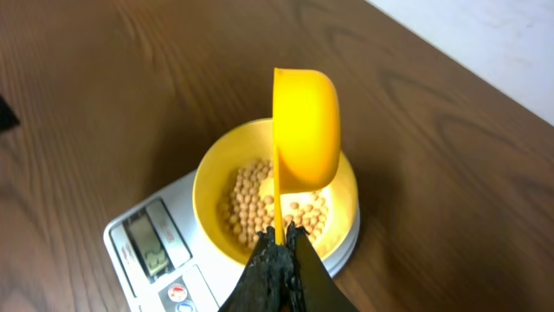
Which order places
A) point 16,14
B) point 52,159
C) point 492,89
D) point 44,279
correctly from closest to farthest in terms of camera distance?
point 44,279 → point 52,159 → point 492,89 → point 16,14

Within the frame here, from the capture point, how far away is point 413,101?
352 mm

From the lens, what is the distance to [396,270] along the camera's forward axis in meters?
0.253

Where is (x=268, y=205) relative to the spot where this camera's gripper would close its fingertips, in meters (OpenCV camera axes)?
(-0.004, 0.008, 0.142)

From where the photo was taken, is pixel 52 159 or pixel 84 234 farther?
pixel 52 159

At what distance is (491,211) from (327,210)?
7.21 inches

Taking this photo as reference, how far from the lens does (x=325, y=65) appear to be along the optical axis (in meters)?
0.382

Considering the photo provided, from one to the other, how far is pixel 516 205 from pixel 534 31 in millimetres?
192

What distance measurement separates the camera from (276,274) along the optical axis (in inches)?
2.83

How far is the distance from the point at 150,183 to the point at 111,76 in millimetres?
174

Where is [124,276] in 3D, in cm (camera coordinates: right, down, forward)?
(-12.6, 10.3, 23.5)

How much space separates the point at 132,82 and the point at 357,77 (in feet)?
0.962

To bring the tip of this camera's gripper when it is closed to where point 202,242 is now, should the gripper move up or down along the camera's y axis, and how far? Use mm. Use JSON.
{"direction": "down", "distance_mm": 41}

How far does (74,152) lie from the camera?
310 mm

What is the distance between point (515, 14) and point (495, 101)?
3.93 inches

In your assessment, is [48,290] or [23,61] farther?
[23,61]

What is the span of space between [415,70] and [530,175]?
0.179 meters

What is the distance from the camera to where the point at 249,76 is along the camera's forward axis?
0.370 m

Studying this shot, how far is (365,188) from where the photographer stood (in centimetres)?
29.3

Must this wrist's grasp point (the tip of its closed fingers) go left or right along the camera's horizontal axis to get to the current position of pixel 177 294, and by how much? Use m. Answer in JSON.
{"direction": "left", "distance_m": 0.078}

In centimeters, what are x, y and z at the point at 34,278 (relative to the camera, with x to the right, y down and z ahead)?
(-21.3, 11.0, 24.7)

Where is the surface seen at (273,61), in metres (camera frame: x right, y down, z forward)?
(-0.002, -0.128, 0.385)

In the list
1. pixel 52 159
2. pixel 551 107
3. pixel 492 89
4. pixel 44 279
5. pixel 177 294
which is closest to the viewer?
pixel 177 294

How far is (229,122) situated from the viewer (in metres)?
0.333

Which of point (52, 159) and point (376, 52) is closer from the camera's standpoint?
point (52, 159)

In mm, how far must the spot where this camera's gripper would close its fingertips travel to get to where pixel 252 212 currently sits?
139

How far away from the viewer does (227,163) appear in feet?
0.767
